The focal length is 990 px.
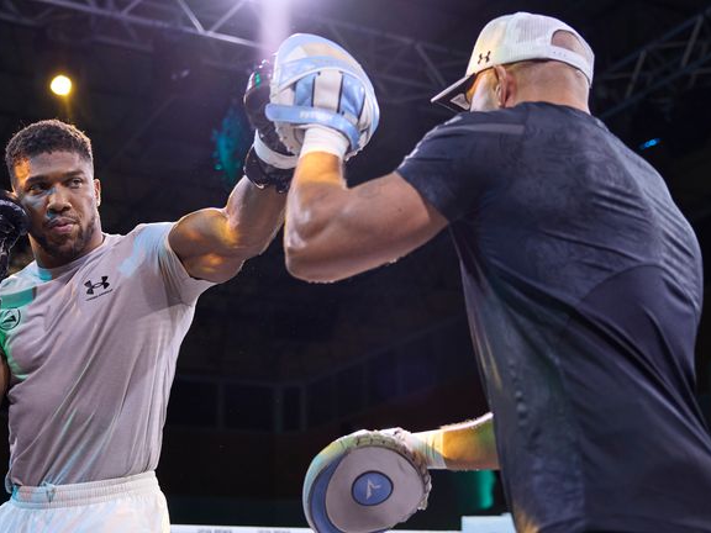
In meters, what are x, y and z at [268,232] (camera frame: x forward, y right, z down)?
(2.46, -0.22, -0.08)

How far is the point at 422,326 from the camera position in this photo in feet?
61.0

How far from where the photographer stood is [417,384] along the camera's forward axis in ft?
57.0

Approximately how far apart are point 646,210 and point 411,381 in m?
16.1

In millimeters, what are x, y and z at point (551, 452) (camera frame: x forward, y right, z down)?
(1485, 292, 278)

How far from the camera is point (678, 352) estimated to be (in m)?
1.58

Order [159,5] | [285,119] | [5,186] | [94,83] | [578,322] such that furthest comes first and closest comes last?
1. [5,186]
2. [94,83]
3. [159,5]
4. [285,119]
5. [578,322]

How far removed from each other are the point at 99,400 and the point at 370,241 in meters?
1.08

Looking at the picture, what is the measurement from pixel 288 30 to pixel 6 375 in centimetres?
696

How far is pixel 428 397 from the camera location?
53.4 feet

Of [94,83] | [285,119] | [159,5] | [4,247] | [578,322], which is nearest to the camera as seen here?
[578,322]

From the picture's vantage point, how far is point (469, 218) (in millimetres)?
1656

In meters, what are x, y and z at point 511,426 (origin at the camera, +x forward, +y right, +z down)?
(1.55, 0.24, 0.25)

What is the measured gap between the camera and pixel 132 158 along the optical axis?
13.5 metres

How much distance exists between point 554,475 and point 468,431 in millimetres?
669

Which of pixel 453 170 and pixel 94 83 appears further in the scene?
pixel 94 83

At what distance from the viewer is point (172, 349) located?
2496 millimetres

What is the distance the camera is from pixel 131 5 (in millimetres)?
8264

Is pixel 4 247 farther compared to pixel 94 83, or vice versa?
pixel 94 83

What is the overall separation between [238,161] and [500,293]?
8096 mm

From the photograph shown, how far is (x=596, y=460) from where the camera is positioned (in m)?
1.45

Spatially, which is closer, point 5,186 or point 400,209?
point 400,209

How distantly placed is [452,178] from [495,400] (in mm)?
363
